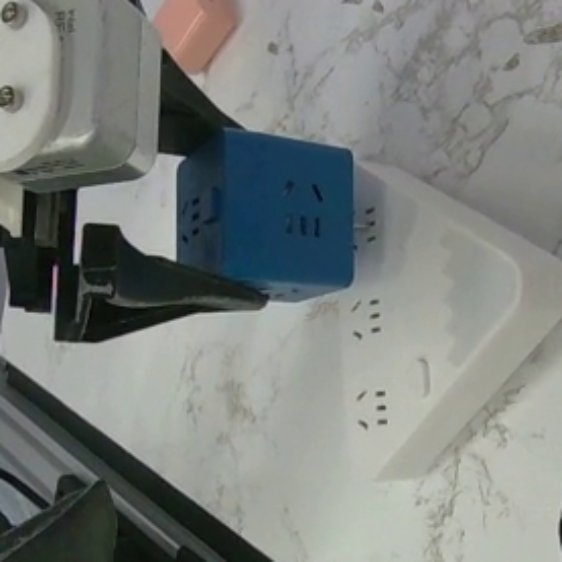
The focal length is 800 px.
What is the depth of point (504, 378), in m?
0.33
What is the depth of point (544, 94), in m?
0.34
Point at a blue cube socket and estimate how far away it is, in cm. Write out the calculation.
Position in the image: (264, 201)
Endpoints: (177, 216), (352, 216)
Size in pixels = 352 - 177 = 175 px
Real size ≈ 7.5 cm
Distance = focal length · real size / size in pixels = 800 · 7.5 / 175 = 34.3 cm
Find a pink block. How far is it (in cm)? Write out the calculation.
Position in the image: (197, 17)
Endpoints: (164, 1), (222, 43)
Size in pixels = √((222 - 164)² + (43 - 1)²) = 72 px
Real size ≈ 4.3 cm
Distance = focal length · real size / size in pixels = 800 · 4.3 / 72 = 47.8 cm
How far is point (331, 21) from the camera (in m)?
0.42
